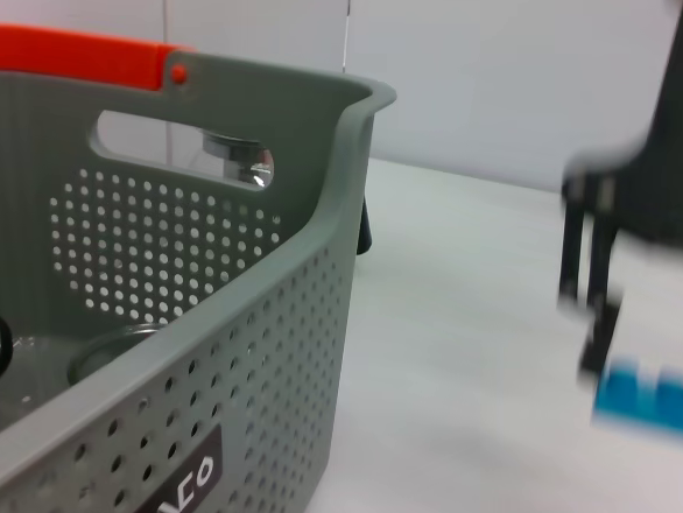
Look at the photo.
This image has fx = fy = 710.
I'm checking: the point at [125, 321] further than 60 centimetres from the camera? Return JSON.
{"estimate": false}
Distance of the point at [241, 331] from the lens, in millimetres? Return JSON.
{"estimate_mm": 209}
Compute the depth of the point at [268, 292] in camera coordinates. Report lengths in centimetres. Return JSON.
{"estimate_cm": 20.5}
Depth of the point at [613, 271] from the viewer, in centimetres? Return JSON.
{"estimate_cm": 64.1}
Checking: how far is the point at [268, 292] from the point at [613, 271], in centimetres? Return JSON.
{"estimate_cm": 50.9}
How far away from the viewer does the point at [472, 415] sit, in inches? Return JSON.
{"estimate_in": 16.6}
